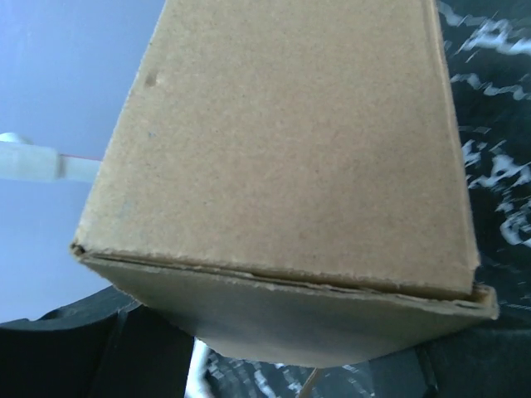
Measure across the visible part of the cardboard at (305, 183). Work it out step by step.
Real size: about 7.0 cm
Edge pixels: (95, 183), (464, 183)
Apparent size = 464 - 95 = 369 px
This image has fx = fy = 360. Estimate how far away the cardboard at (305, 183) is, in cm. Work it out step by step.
Depth = focal length * real size / apparent size = 360 * 7.0 / 369 = 6.8 cm
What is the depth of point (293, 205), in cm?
6.6
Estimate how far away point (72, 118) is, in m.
0.519
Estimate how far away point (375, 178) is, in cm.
6.7
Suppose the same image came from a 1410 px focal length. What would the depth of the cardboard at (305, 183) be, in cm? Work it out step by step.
Depth = focal length * real size / apparent size = 1410 * 7.0 / 369 = 26.7 cm
